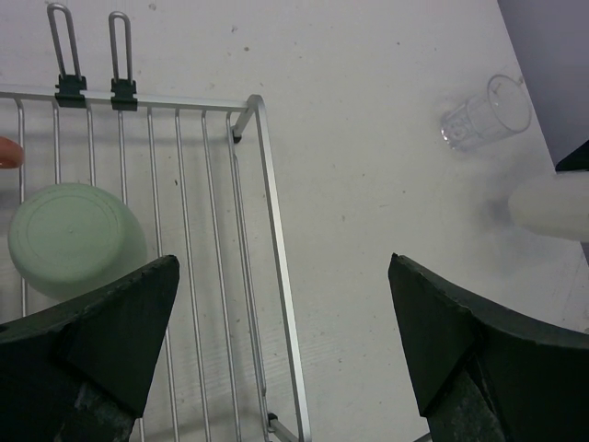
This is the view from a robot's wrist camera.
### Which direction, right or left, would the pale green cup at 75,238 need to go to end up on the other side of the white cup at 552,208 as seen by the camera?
right

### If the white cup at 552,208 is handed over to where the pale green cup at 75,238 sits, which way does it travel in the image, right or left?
left

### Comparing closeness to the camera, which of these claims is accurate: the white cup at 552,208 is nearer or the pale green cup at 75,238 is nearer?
the pale green cup is nearer

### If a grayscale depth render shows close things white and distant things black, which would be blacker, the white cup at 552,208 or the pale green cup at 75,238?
the white cup

